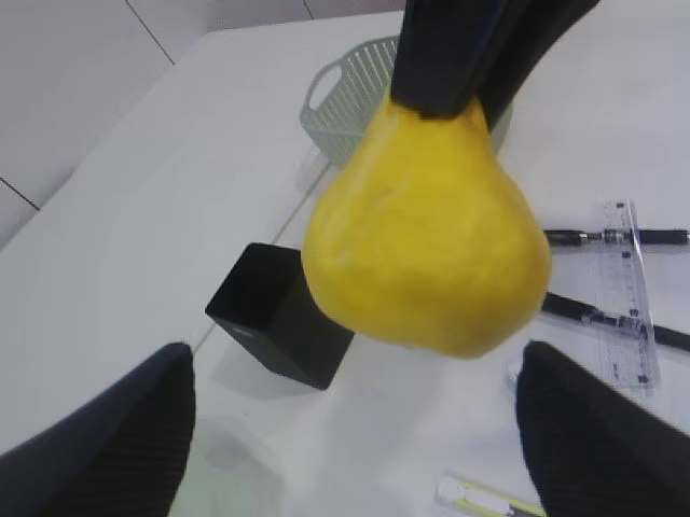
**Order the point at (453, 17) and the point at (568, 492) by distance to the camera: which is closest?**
point at (568, 492)

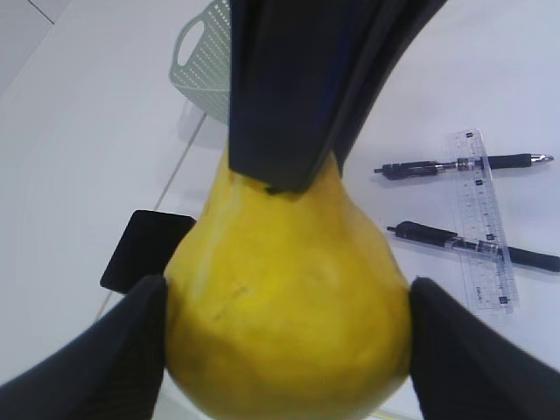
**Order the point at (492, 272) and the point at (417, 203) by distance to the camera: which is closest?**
point at (492, 272)

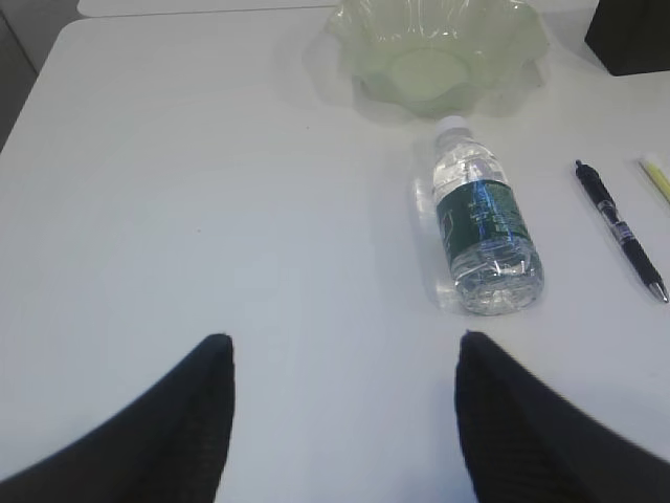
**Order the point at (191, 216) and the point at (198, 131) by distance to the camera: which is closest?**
point at (191, 216)

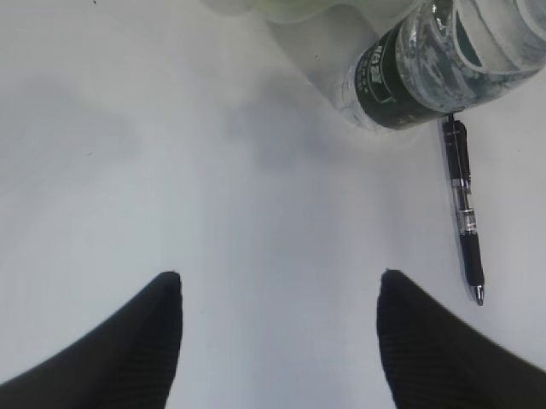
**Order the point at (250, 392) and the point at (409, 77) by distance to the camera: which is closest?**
point at (409, 77)

